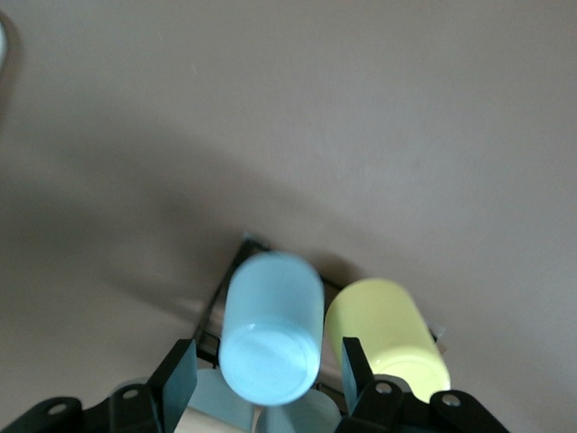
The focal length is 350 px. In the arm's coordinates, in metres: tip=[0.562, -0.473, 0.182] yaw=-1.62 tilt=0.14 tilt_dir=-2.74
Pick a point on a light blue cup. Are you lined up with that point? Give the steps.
Light blue cup: at (269, 355)
Spot straight below the gripper: (269, 317)
Offset right in the image ≈ -0.001 m
Offset up in the image ≈ -0.020 m
Image right, in the arm's axes = (cos(yaw), sin(yaw)) = (cos(-1.62), sin(-1.62)) = (-0.049, -0.999)
Image up, in the arm's axes = (-sin(yaw), cos(yaw)) = (0.999, -0.049)
Move = offset right × image right + offset up × image up = -0.001 × (-0.049, -0.999) + (-0.020) × (0.999, -0.049) = (-0.020, 0.002) m
New position = tip + move = (0.562, -0.473) + (-0.020, 0.002) = (0.542, -0.471) m
Length of the move = √((-0.020)² + 0.002²) = 0.02010 m
Lined up (within 0.02 m)? 0.02010 ≥ 0.02, so no
